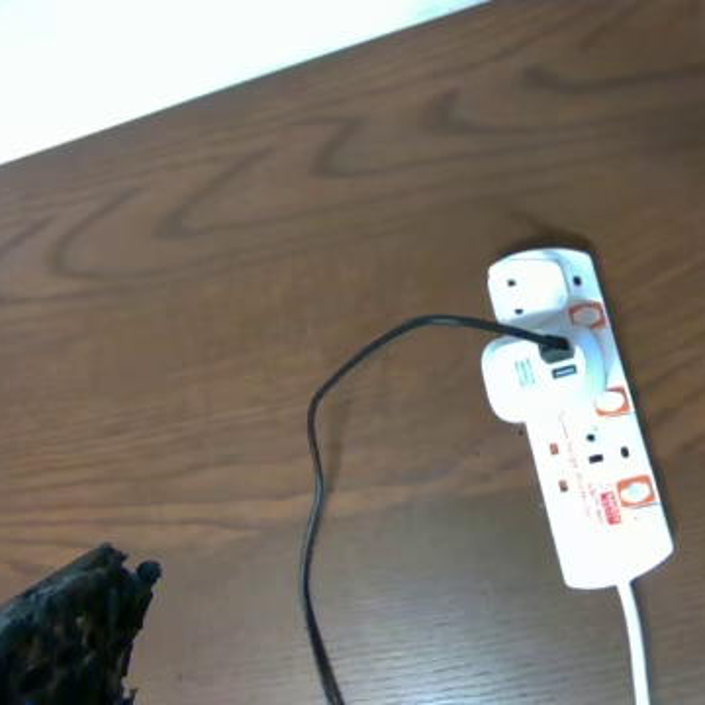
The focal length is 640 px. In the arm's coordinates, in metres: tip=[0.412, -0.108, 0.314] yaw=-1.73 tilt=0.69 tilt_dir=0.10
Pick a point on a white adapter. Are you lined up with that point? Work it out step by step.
White adapter: at (557, 390)
Going straight down, the gripper lands at: (536, 521)
Error right in the picture ≈ 0.017 m
Error up in the picture ≈ 0.074 m
Picture right, in the arm's axes = (cos(yaw), sin(yaw)) = (cos(-1.73), sin(-1.73)) = (-0.159, -0.987)
Picture up, in the arm's axes = (-sin(yaw), cos(yaw)) = (0.987, -0.159)
Move = error right × picture right + error up × picture up = 0.017 × (-0.159, -0.987) + 0.074 × (0.987, -0.159) = (0.070, -0.029) m
New position = tip + move = (0.412, -0.108) + (0.070, -0.029) = (0.482, -0.137) m
Distance to move = √(0.070² + (-0.029)²) = 0.076 m
Lined up (within 0.02 m)? 0.076 ≥ 0.02, so no
